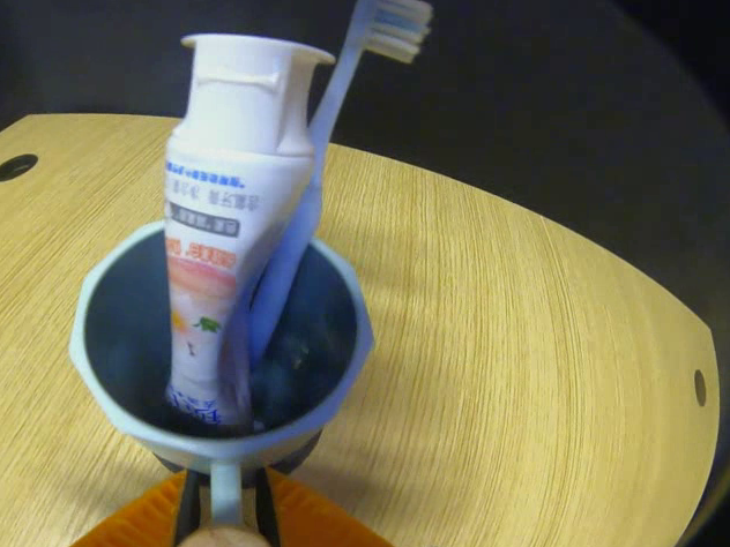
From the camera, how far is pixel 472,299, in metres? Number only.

0.302

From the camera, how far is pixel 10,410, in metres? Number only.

0.132

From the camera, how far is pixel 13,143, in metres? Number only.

0.302

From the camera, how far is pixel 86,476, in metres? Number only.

0.129

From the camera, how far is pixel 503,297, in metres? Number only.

0.316

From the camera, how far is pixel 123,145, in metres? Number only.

0.332

